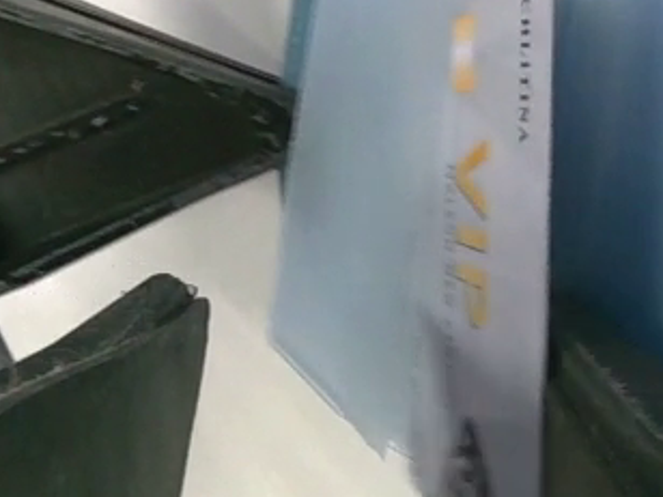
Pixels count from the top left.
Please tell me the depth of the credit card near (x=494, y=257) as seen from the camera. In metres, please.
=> 0.128m.
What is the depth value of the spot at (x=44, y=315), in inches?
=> 16.0in.
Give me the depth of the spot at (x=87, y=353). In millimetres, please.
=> 109mm.
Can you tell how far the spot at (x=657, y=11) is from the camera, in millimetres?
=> 124mm.
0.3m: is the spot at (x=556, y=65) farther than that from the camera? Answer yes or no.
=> No.
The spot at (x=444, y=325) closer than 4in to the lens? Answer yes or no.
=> No.
